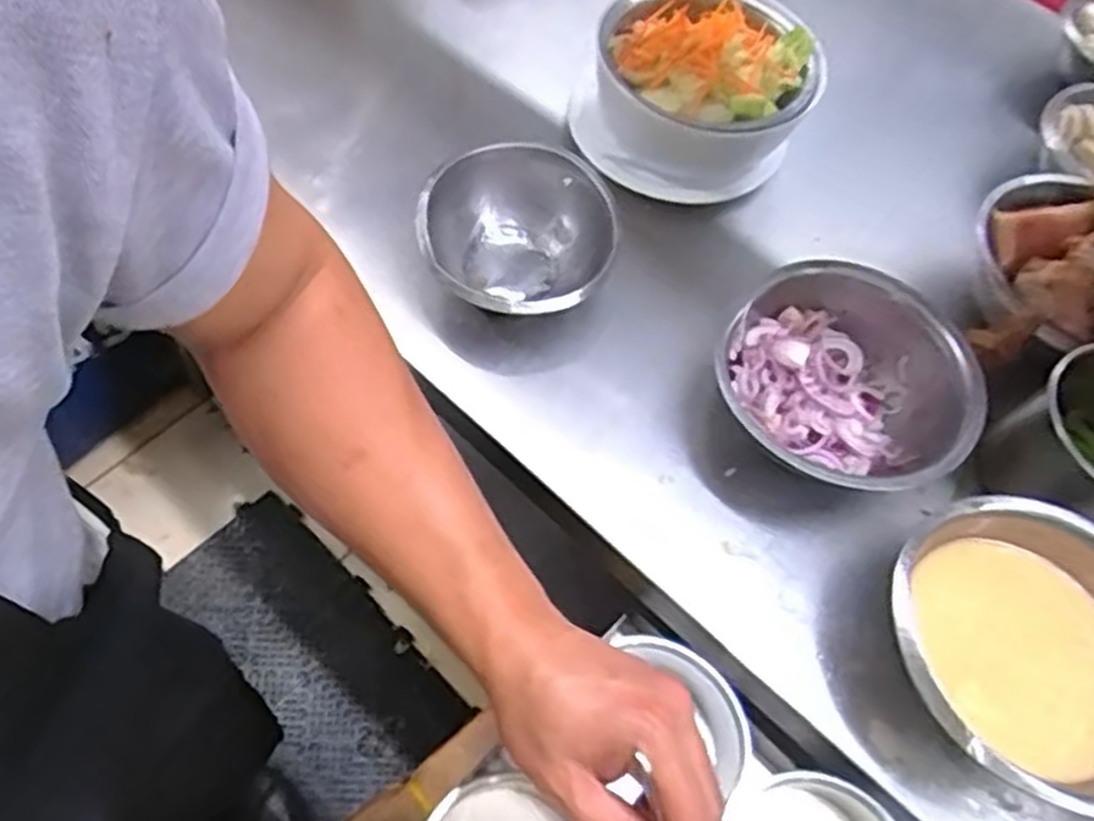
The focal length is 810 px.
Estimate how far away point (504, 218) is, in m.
0.585
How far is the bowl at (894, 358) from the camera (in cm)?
57.1
